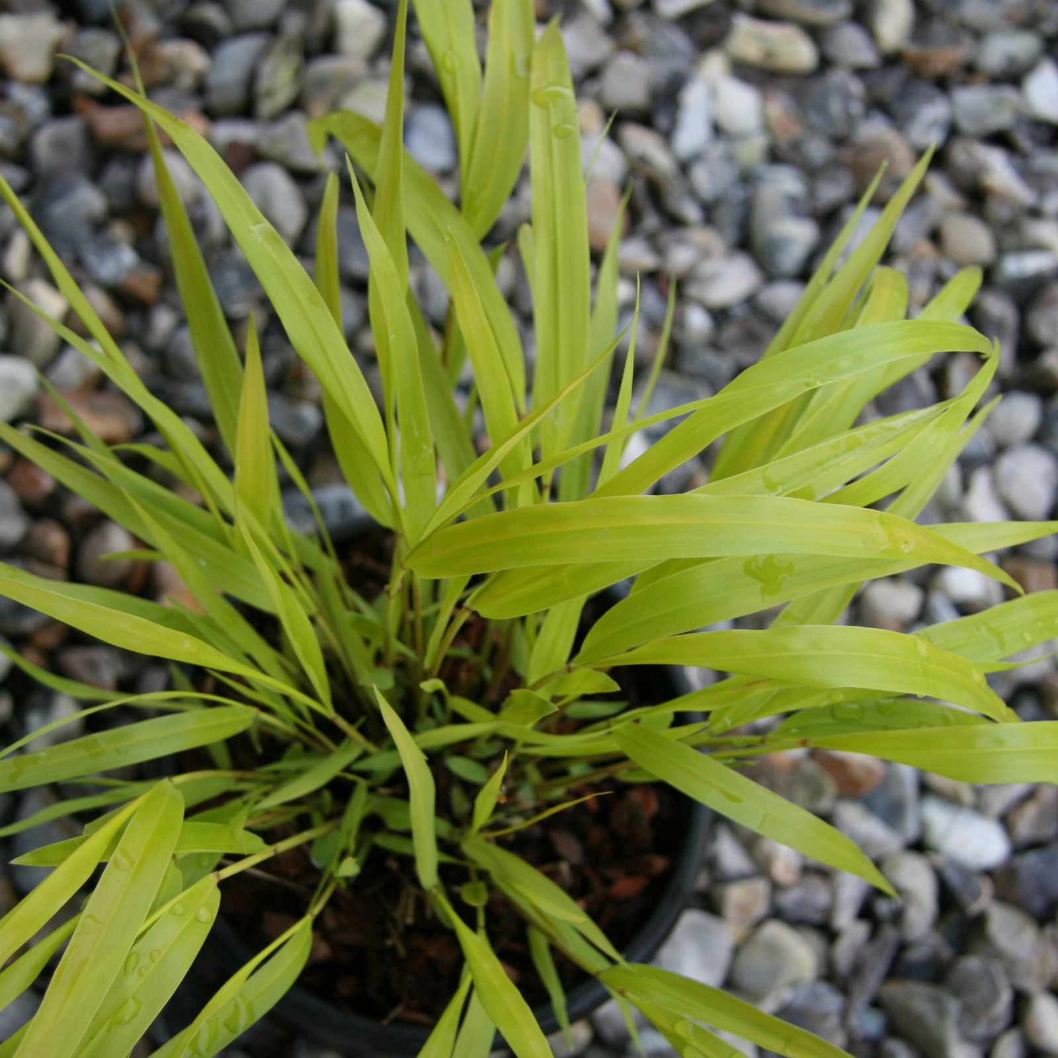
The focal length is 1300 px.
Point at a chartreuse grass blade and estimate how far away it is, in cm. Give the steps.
Position in the image: (678, 535)
Endpoints: (407, 557), (1000, 569)
Apparent size = √((1000 − 407)² + (569 − 557)²) = 593 px
Real size ≈ 13.1 cm
Depth = focal length × real size ÷ apparent size = 1300 × 13.1 ÷ 593 = 28.7 cm
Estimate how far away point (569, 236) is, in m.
0.343
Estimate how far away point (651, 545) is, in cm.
28.6
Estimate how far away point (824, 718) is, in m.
0.350
